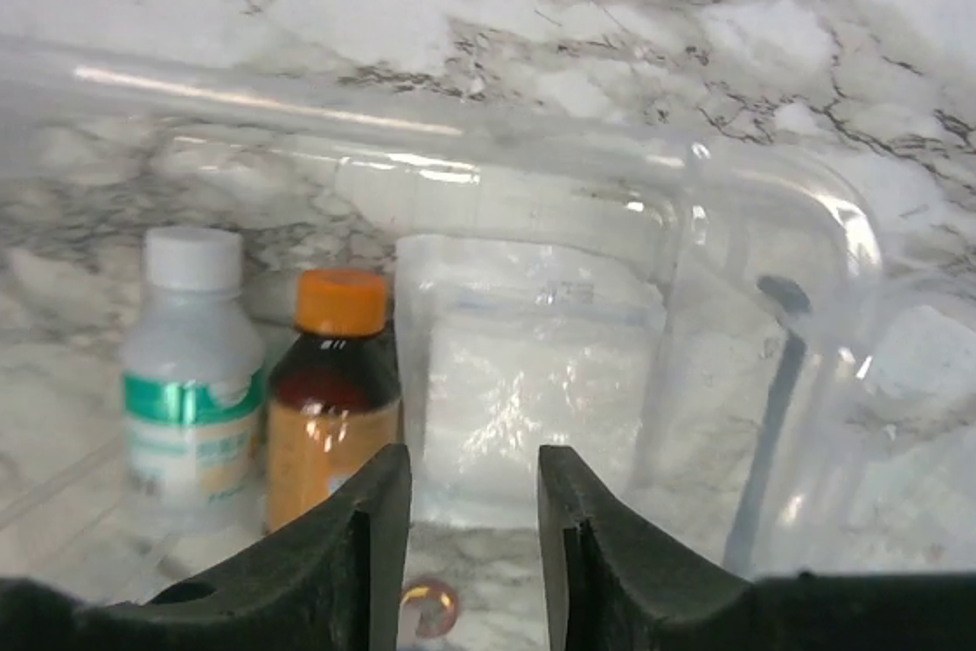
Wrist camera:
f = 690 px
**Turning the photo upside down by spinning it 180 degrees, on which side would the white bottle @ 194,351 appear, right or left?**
right

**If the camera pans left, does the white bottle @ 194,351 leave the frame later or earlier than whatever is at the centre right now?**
later

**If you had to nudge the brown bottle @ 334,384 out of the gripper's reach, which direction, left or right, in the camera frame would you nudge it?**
left

